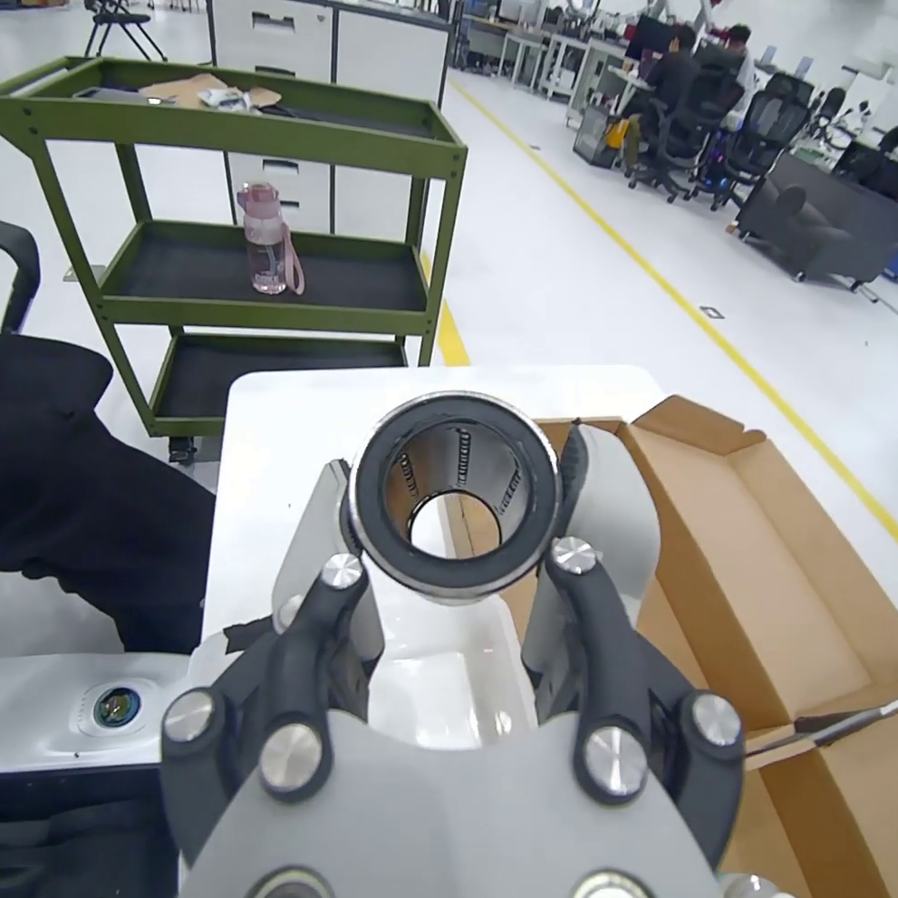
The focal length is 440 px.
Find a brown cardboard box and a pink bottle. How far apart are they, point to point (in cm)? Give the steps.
Brown cardboard box: pixel (807, 646), depth: about 38.3 cm
Pink bottle: pixel (275, 270), depth: about 93.6 cm
Offset across the image: about 94.9 cm
Depth offset = 93.6 - 38.3 = 55.3 cm
Straight-line distance = sqrt(offset across the image^2 + depth offset^2) = sqrt(94.9^2 + 55.3^2) = 109.8 cm
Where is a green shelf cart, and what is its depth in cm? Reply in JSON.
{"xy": [179, 277], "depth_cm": 90.8}
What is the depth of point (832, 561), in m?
0.476
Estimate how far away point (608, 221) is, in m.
2.972
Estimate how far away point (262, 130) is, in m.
0.617
